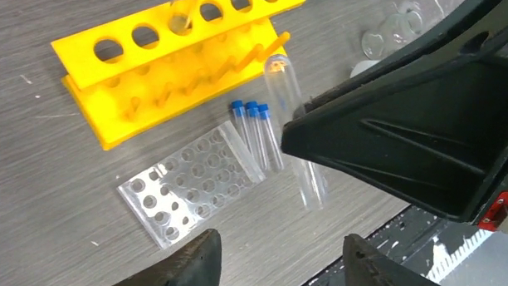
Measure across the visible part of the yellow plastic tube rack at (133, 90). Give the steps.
Actual span ~ 23.0 cm
Opposite edges: (73, 97), (273, 29)
Apparent span = sqrt((273 - 73)**2 + (97 - 29)**2) = 211 px
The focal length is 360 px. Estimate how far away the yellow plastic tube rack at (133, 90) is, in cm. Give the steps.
Distance from the camera = focal length * actual span / apparent span = 360 * 23.0 / 211 = 39.2 cm
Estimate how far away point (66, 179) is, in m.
0.346
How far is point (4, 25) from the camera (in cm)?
32.6
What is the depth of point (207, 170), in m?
0.399
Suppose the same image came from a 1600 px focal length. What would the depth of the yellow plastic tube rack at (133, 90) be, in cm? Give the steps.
Distance from the camera = focal length * actual span / apparent span = 1600 * 23.0 / 211 = 174.4 cm
